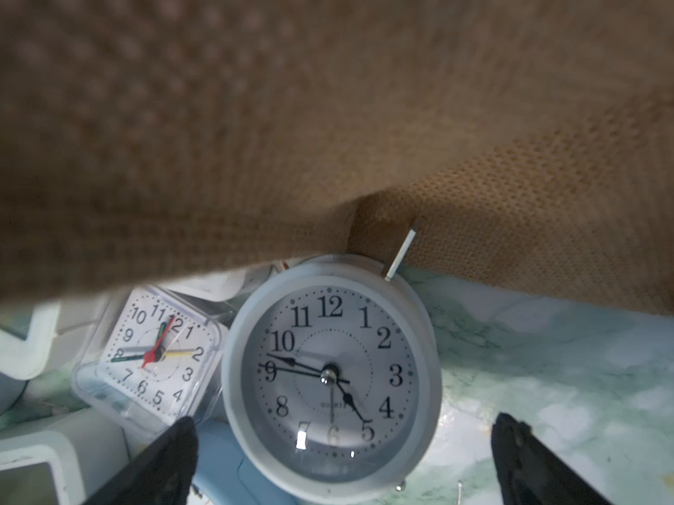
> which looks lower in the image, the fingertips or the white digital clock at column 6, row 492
the white digital clock at column 6, row 492
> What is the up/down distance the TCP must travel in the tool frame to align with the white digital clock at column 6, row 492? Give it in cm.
down 7.3
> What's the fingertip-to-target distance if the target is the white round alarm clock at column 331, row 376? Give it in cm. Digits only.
2.1
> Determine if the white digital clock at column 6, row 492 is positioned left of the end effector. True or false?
true
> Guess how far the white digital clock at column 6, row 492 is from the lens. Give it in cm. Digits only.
14.8
